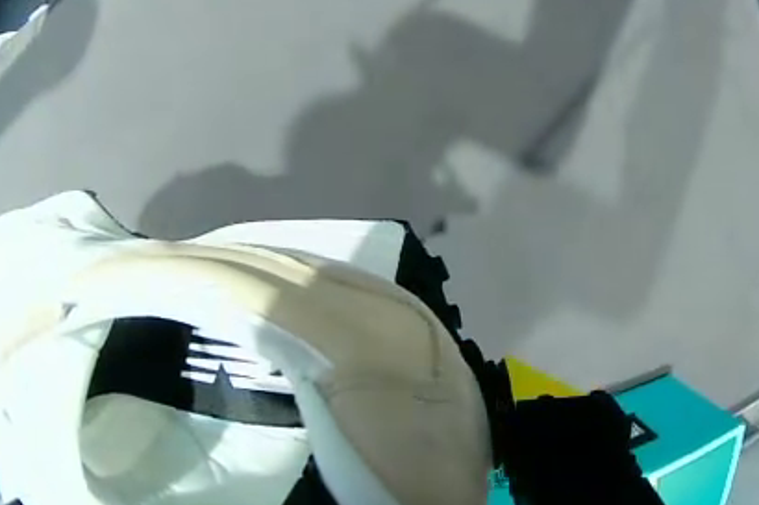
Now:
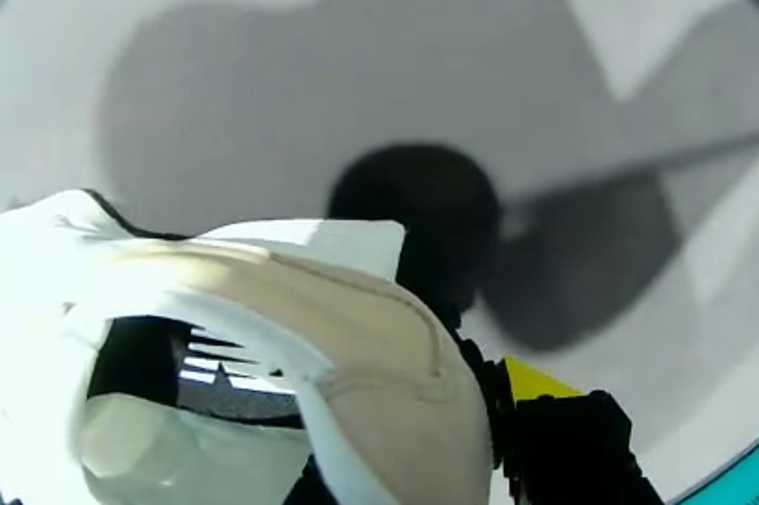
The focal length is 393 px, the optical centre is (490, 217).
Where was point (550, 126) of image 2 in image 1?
[306, 143]
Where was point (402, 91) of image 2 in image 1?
[242, 133]
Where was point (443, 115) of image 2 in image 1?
[257, 142]
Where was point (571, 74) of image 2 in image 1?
[318, 115]
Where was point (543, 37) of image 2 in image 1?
[305, 98]
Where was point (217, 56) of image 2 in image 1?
[176, 119]
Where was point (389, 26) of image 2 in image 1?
[238, 104]
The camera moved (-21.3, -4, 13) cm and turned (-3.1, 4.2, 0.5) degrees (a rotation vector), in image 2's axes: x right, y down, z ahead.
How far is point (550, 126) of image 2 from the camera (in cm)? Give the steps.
In image 1: (306, 143)
Lens distortion: too large to triangulate
Estimated depth ≈ 16.9 cm
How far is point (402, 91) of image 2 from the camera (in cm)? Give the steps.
In image 1: (242, 133)
Lens distortion: too large to triangulate
Estimated depth ≈ 14.9 cm
